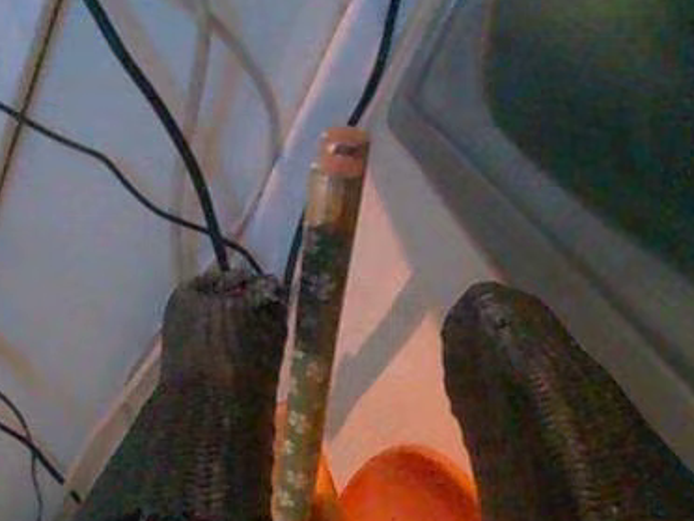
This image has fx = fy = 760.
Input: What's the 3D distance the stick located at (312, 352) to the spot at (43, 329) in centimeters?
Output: approximately 45.0 centimeters
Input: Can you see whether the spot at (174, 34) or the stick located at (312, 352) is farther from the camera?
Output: the spot at (174, 34)
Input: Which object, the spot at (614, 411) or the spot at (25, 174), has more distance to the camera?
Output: the spot at (25, 174)
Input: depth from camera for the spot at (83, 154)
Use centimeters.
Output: approximately 46.0 centimeters
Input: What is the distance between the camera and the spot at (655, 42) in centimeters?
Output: approximately 37.8 centimeters
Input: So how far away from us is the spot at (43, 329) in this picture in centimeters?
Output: approximately 51.2 centimeters
